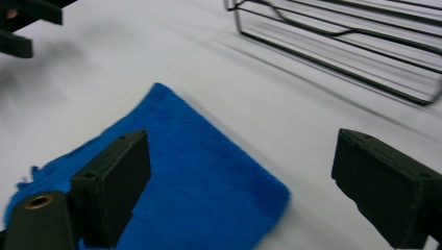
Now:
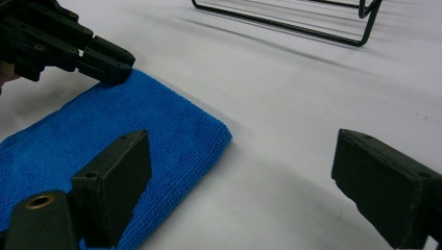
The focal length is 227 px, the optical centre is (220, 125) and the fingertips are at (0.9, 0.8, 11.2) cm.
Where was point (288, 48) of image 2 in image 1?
[345, 97]
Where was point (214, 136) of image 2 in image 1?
[275, 199]
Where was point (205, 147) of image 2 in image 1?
[266, 210]
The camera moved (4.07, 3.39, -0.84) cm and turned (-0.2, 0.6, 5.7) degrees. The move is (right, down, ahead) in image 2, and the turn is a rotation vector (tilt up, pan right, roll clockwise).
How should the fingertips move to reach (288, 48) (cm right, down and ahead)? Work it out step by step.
In image 1: (345, 97)
Lens distortion: small
Corrected for the turn = (345, 97) rotated by (0.2, -0.6, -5.7) degrees = (339, 84)
Disparity in x = 339 - 288 = 51 px
Pixels from centre = 339 - 220 = 119 px
Depth = (focal length * move right - pixels from centre * move ahead) / disparity = (227 * 4.07 - 119 * (-0.84)) / 51 = (923.89 - (-99.96)) / 51 = 1023.85 / 51 = 20.1 cm
Right of the camera = (x - centre x) * depth / focal length = (288 - 220) * 20.1 / 227 = 6.0 cm
Down from the camera = (y - centre y) * depth / focal length = (48 - 125) * 20.1 / 227 = -6.8 cm
From the fingertips = (right, down, depth) - fingertips = (6.0, -6.8, 20.1) - (0.9, 0.8, 11.2) = (5.1, -7.6, 8.9) cm
Between the fingers? no
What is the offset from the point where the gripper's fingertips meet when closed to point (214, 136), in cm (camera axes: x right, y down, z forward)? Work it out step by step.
In image 1: (275, 199)
Lens distortion: small
Corrected for the turn = (275, 199) rotated by (0.2, -0.6, -5.7) degrees = (279, 192)
Disparity in x = 279 - 214 = 65 px
Pixels from centre = 279 - 220 = 59 px
Depth = (focal length * move right - pixels from centre * move ahead) / disparity = (227 * 4.07 - 59 * (-0.84)) / 65 = (923.89 - (-49.56)) / 65 = 973.45 / 65 = 15.0 cm
Right of the camera = (x - centre x) * depth / focal length = (214 - 220) * 15.0 / 227 = -0.4 cm
Down from the camera = (y - centre y) * depth / focal length = (136 - 125) * 15.0 / 227 = 0.7 cm
From the fingertips = (right, down, depth) - fingertips = (-0.4, 0.7, 15.0) - (0.9, 0.8, 11.2) = (-1.3, -0.1, 3.8) cm
Between the fingers? no
